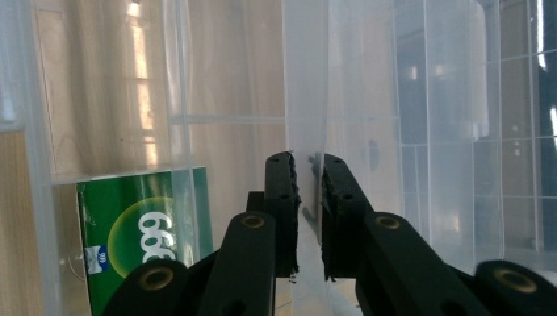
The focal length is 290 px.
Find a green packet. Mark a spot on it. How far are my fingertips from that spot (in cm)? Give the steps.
Where the fingertips would meet: at (300, 174), depth ~ 11.2 cm
Green packet: at (135, 220), depth ~ 16.4 cm
Ahead = object depth - fingertip depth = 16.4 - 11.2 = 5.2 cm
Right of the fingertips ~ -9.1 cm
Down from the fingertips ~ 3.0 cm
Straight-line distance = sqrt(ahead**2 + right**2 + down**2) = sqrt(5.2**2 + (-9.1)**2 + 3.0**2) = 10.9 cm
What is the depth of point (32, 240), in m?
0.199
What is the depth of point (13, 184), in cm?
19.3
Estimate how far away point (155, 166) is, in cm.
25.3
